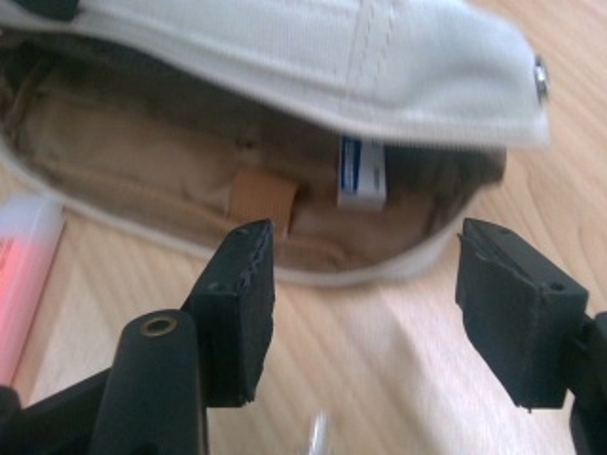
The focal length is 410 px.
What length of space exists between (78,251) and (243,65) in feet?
0.358

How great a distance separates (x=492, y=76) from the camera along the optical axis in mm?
97

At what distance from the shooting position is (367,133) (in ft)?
0.361

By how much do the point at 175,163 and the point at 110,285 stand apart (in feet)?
0.183

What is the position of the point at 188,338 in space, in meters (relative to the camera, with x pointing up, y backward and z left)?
(-0.017, -0.065, 0.018)

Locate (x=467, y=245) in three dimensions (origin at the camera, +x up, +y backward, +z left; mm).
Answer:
(-4, -90, -37)

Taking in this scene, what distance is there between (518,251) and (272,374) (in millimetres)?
98

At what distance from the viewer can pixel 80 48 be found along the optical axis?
176 millimetres

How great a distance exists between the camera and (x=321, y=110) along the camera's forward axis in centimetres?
11.3

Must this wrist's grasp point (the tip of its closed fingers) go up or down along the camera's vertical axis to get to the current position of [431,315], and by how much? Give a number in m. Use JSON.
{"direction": "down", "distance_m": 0.026}

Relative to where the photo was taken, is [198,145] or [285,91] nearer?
[285,91]

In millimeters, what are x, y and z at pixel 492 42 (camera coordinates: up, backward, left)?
(44, -95, -45)

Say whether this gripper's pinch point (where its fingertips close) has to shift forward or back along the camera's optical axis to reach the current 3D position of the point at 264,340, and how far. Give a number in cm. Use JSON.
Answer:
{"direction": "back", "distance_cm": 2.5}

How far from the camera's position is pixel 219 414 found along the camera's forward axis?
0.143m

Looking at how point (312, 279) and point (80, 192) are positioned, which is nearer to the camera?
point (312, 279)

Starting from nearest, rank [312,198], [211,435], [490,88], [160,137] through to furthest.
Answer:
[490,88] → [211,435] → [312,198] → [160,137]

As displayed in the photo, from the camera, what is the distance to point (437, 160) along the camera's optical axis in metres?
0.160

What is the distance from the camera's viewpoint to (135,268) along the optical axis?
0.169m

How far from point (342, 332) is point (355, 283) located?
0.063ft

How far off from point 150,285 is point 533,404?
5.43 inches

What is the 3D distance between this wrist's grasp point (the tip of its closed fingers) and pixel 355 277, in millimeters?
42

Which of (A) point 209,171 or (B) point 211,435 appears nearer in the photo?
(B) point 211,435

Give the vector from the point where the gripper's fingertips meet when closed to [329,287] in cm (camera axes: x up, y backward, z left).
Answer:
(-1.6, -4.6, 0.6)

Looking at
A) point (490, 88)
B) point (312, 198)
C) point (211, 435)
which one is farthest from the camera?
point (312, 198)

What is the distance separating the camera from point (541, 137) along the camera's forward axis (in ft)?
0.337

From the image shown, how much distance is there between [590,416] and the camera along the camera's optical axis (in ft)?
0.201

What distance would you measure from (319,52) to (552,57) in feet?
0.501
